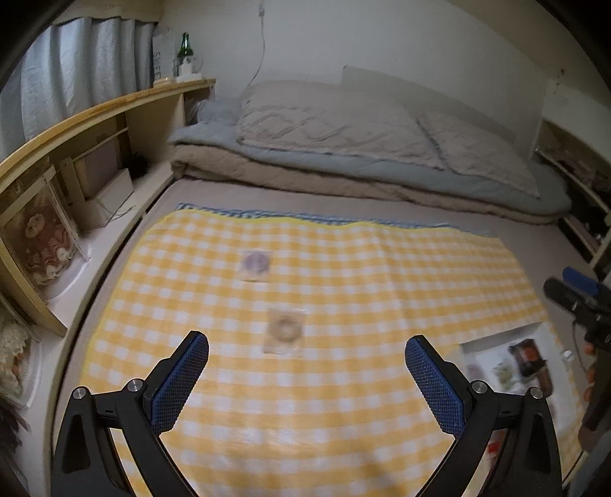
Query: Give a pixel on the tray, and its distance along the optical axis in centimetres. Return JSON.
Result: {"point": [474, 346], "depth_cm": 31.2}
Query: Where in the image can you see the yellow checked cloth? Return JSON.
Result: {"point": [344, 291]}
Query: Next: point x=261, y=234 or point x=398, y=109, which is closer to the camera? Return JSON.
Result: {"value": "point x=261, y=234"}
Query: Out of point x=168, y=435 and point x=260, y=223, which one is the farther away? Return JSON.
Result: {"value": "point x=260, y=223"}
